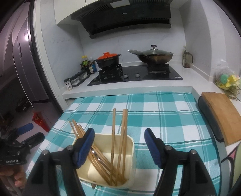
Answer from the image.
Looking at this photo, is pixel <48, 65> or the leaning chopsticks seen at <113, 135> farther from where the picture was taken?

Pixel <48, 65>

What depth would a depth sensor at the camera report for pixel <134, 40>?

82.2 centimeters

Please tell me the depth of pixel <159, 85> as seen from the camera.

50.8 centimeters

hey which is further back, pixel <111, 55> or pixel <185, 102>

Pixel <111, 55>

